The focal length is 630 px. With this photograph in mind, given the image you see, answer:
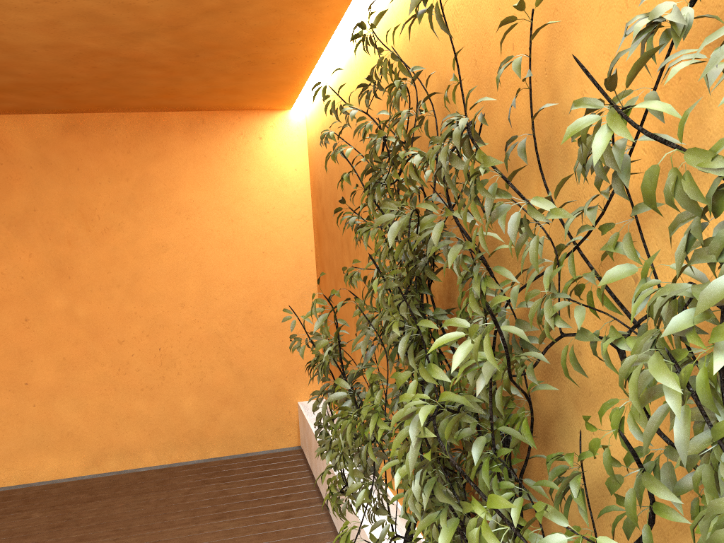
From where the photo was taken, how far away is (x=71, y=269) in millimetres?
5164

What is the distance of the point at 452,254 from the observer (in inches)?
60.8

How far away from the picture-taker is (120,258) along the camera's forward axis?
17.2ft

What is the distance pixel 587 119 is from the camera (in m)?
0.94

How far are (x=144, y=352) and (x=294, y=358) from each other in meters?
1.28

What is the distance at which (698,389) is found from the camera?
32.8 inches

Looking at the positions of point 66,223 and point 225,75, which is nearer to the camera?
point 225,75

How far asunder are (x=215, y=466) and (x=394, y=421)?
4.32 meters

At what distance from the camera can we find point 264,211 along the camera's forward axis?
18.1 ft

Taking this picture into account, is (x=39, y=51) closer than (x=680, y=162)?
No

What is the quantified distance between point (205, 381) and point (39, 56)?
2902 millimetres

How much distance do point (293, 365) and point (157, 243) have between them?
1.58 m

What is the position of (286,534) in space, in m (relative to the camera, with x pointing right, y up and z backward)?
(-0.47, -1.66, -3.94)

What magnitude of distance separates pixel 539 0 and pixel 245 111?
13.9 feet

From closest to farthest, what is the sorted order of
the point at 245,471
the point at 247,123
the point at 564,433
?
the point at 564,433 → the point at 245,471 → the point at 247,123

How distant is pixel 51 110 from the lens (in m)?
4.97

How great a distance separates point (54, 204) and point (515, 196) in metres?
4.43

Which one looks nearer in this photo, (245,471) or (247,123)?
(245,471)

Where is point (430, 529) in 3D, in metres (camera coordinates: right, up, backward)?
(0.14, -0.53, -1.30)

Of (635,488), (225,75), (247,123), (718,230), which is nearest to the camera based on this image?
(718,230)

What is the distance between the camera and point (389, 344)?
4.96 ft

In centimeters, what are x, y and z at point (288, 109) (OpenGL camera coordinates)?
(-65, 142, -549)

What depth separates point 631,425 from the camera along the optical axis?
1121 millimetres
